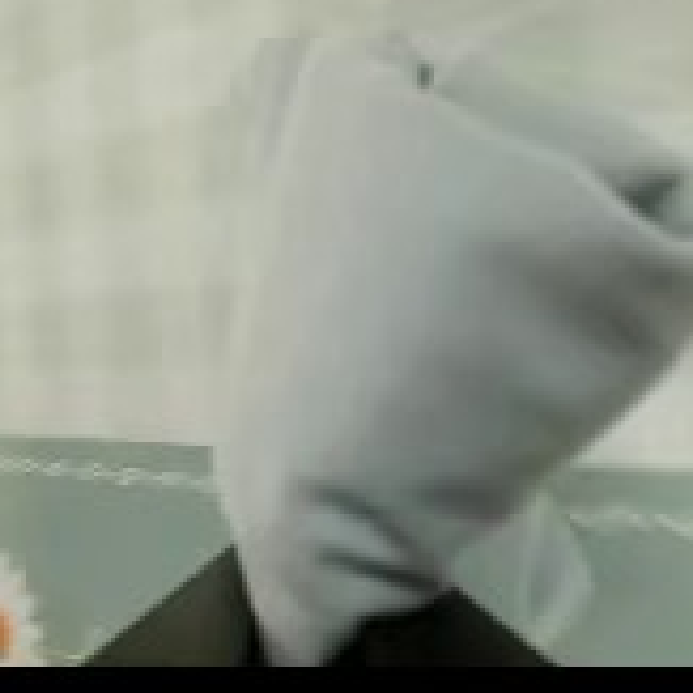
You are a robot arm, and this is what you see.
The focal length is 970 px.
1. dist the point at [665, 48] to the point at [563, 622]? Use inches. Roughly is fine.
8 inches.
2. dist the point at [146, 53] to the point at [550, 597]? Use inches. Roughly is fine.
12 inches.
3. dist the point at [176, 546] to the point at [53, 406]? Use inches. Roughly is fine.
5 inches.
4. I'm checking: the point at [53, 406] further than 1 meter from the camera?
No.
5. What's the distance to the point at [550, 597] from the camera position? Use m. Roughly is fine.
0.35 meters.
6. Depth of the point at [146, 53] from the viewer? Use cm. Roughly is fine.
46 centimeters.
